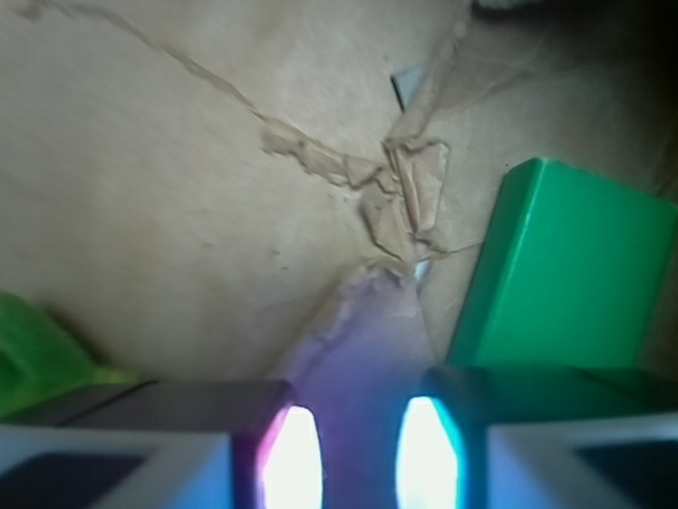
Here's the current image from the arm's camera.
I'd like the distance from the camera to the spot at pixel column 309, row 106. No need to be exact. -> roughly 9 cm
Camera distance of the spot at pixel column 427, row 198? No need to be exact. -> roughly 9 cm
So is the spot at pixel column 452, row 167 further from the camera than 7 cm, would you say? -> yes
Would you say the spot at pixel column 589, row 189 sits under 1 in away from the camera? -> no
